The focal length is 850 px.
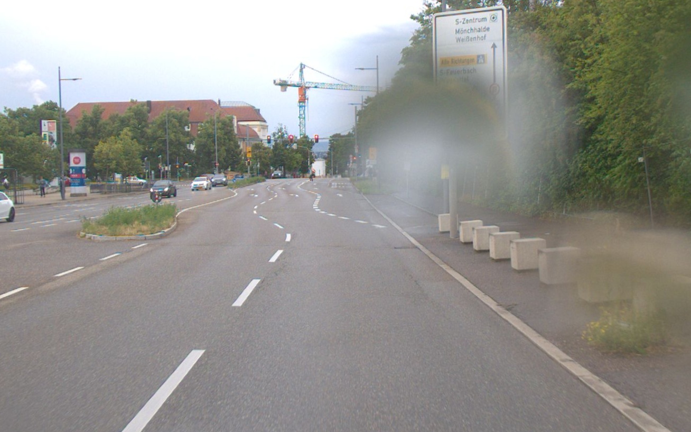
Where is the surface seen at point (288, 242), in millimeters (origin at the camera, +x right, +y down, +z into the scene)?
(-1393, 612, 20950)

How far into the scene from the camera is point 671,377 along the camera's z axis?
642 centimetres

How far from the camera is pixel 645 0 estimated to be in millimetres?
18332

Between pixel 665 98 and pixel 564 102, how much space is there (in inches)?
345

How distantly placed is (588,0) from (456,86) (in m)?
4.16

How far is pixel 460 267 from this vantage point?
14.9 metres

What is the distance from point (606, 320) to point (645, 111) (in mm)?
11663

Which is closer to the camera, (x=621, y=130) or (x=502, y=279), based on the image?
(x=502, y=279)

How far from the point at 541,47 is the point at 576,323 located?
638 inches

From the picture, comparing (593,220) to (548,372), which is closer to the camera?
(548,372)

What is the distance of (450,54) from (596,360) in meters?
15.2

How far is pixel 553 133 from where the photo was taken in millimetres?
22712

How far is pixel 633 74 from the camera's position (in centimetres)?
1796

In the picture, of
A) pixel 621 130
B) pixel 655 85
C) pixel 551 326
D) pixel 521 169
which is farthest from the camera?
pixel 521 169

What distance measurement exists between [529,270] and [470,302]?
3128 mm

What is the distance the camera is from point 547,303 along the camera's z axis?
33.5 ft

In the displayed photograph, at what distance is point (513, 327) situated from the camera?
9.11 m

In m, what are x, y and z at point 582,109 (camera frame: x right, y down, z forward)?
(6.21, -2.66, 22.16)

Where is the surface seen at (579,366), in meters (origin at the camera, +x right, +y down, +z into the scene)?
(1.93, 1.18, 7.04)

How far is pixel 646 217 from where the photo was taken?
20147mm

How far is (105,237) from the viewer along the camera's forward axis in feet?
74.6

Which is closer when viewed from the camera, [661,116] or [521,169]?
[661,116]

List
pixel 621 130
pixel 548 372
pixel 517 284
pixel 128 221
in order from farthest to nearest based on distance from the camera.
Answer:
pixel 128 221 → pixel 621 130 → pixel 517 284 → pixel 548 372
